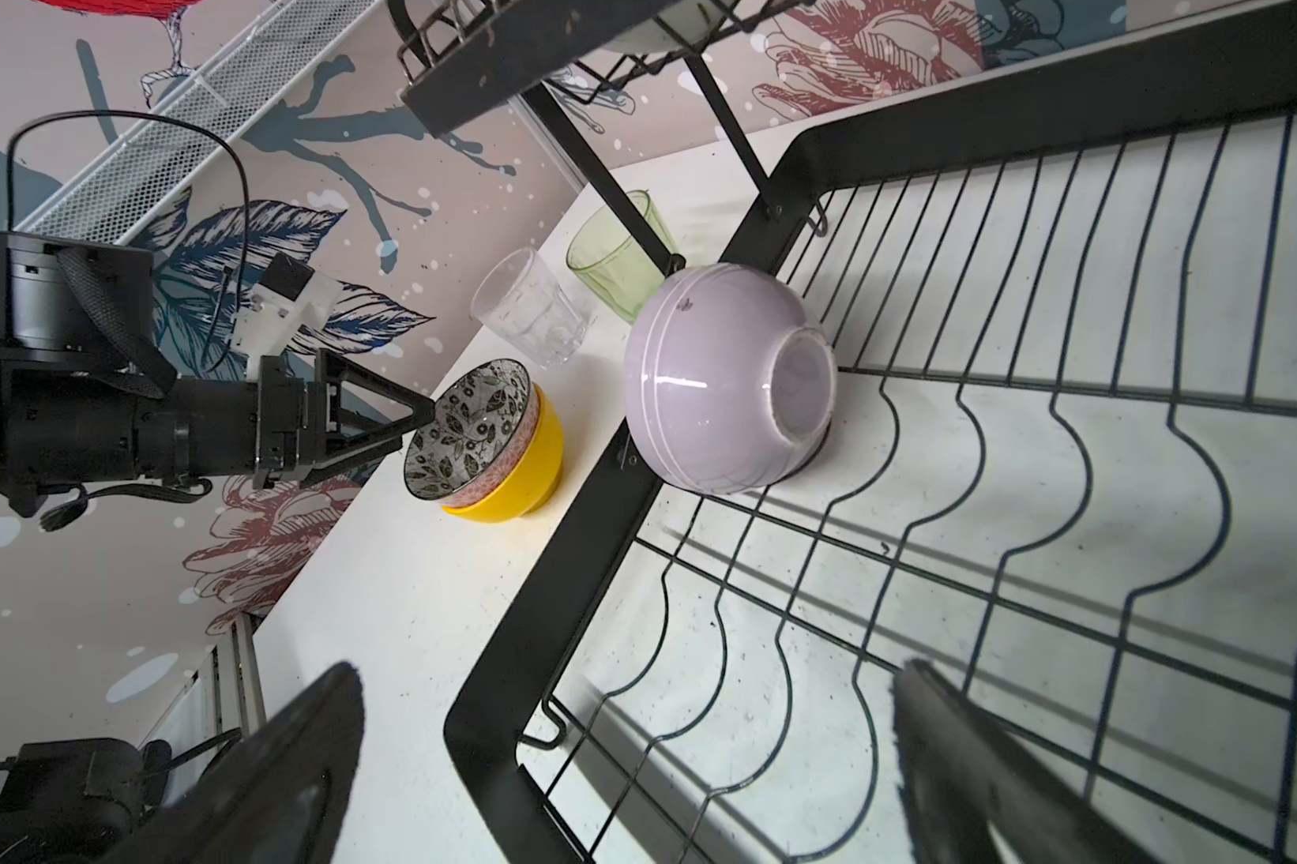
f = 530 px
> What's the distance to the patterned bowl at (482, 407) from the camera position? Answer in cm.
Around 45.0 centimetres.
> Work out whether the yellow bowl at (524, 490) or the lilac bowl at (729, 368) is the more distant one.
The yellow bowl.
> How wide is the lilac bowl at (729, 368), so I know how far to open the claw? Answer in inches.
Around 3.9 inches.
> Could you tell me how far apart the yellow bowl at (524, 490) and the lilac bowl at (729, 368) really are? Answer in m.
Around 0.212 metres.
